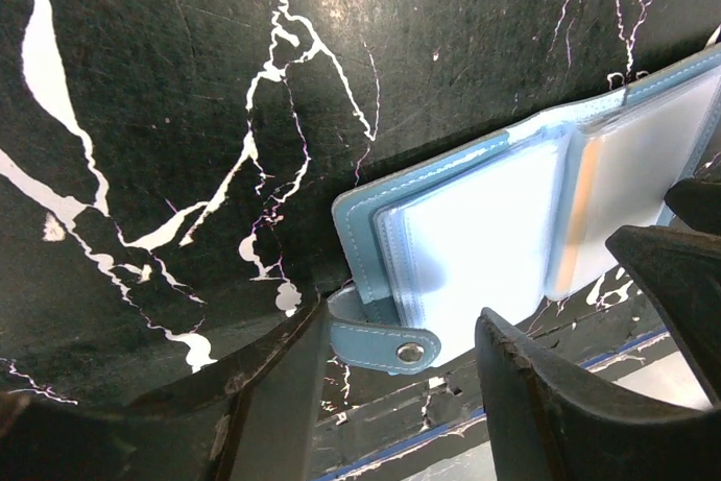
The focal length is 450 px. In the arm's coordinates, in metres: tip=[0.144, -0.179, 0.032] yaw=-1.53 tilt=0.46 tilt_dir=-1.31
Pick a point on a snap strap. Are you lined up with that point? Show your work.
Snap strap: at (374, 344)
Where the gripper would land: (390, 294)
Offset right in the image: about -0.010 m
Offset up in the image: about -0.016 m
Image right, in the arm's axes = (cos(yaw), sin(yaw)) = (cos(-1.53), sin(-1.53)) = (0.041, -0.999)
Image up, in the arm's axes = (-sin(yaw), cos(yaw)) = (0.999, 0.041)
Move = offset right * image right + offset up * image up = -0.010 * (0.041, -0.999) + (-0.016) * (0.999, 0.041) = (-0.016, 0.009) m
Target = tip + move = (0.144, -0.179) + (-0.016, 0.009) = (0.128, -0.170) m
Distance to move = sqrt((-0.016)^2 + 0.009^2) = 0.018 m
Lined up (within 0.02 m)? 0.018 < 0.02, so yes
